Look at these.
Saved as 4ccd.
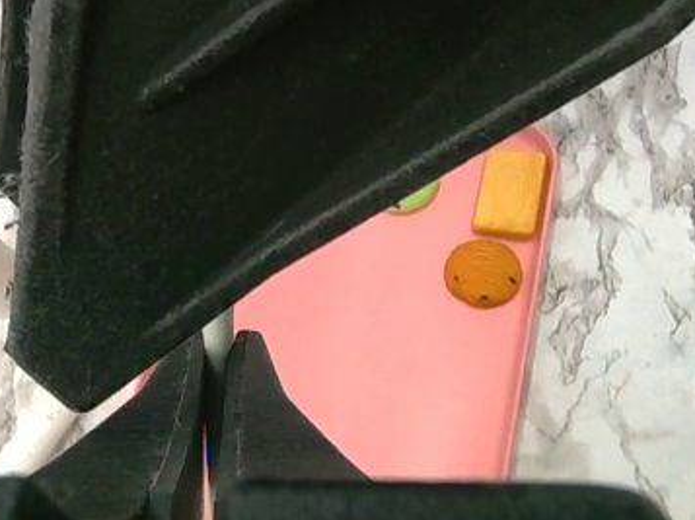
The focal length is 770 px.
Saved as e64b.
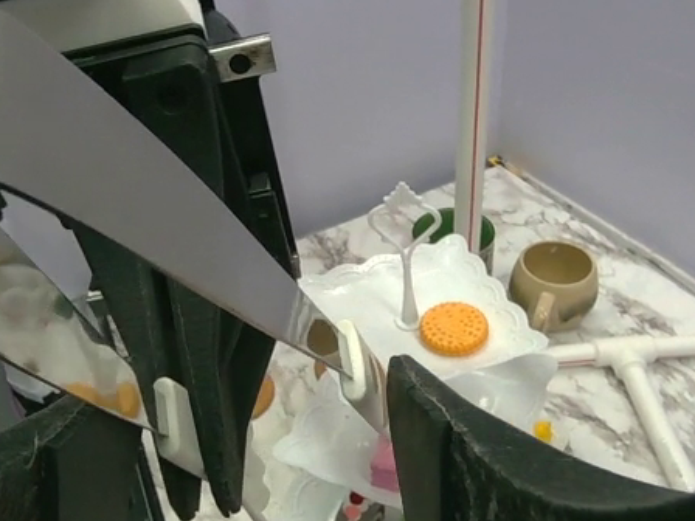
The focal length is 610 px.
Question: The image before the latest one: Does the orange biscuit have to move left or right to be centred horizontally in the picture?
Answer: left

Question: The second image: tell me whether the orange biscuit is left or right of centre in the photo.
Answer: right

